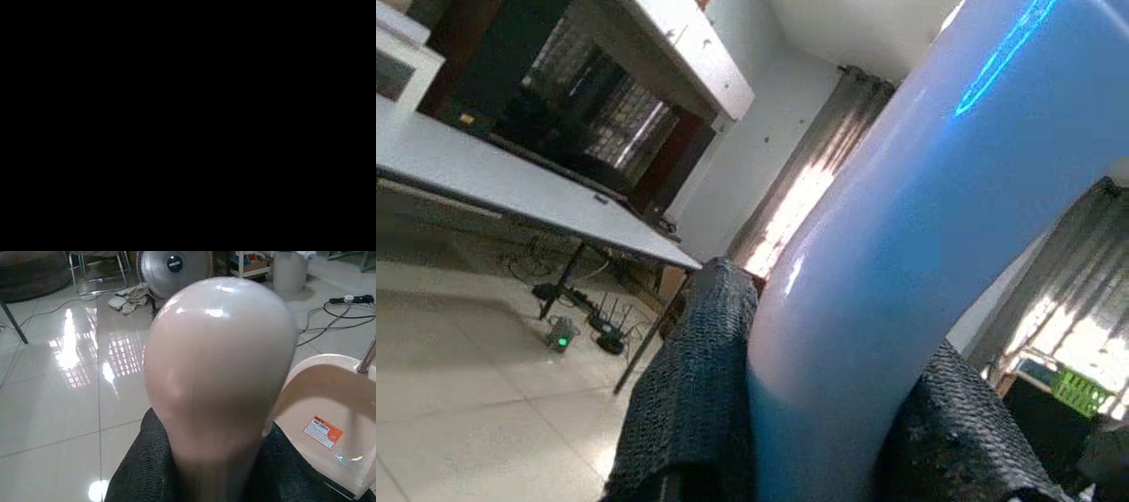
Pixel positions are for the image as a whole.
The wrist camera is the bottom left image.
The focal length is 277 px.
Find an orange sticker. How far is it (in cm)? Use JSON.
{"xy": [322, 432], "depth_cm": 53.3}
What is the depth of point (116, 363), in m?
1.323
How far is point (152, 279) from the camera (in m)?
1.463
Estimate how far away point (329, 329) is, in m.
1.284
